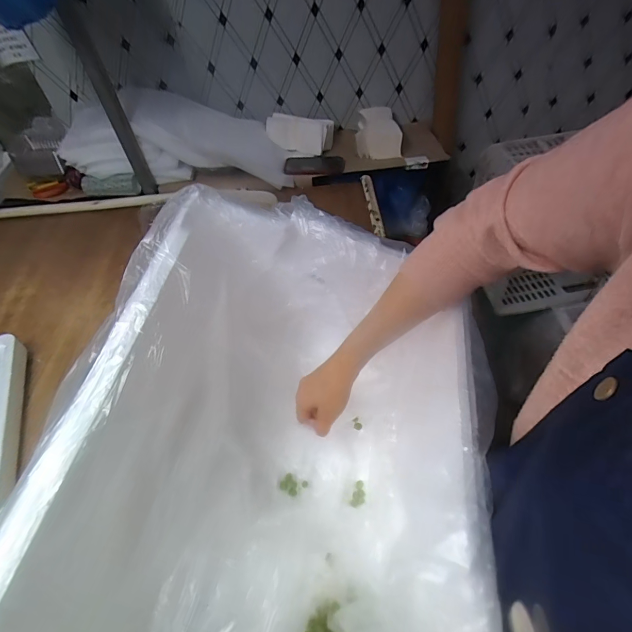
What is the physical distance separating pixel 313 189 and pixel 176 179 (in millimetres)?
373

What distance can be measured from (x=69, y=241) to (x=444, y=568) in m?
1.05

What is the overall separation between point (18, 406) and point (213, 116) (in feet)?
2.74

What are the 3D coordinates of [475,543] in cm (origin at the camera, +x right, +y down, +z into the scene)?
(12.2, 17.4, 28.9)

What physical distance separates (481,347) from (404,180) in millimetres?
816

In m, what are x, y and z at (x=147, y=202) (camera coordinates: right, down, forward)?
(-0.442, -0.296, 0.988)

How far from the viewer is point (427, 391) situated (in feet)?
1.38

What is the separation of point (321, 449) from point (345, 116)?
3.326ft

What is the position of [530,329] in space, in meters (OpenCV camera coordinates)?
(0.711, 0.045, 1.249)

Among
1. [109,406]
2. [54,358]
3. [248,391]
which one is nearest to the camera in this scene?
[109,406]

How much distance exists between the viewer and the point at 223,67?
3.279 feet

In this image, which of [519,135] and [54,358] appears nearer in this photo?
[54,358]

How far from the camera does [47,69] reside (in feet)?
3.17

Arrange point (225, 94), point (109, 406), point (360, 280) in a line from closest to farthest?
1. point (109, 406)
2. point (360, 280)
3. point (225, 94)

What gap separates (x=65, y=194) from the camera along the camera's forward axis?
1043 millimetres

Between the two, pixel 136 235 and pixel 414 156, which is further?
pixel 414 156

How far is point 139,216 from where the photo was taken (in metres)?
0.96

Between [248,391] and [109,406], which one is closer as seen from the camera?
[109,406]

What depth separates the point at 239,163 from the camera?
965 mm

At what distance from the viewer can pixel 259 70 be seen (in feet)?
3.32

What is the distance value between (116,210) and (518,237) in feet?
3.27

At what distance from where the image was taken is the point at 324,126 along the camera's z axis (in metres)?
1.05

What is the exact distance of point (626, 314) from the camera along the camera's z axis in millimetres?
204
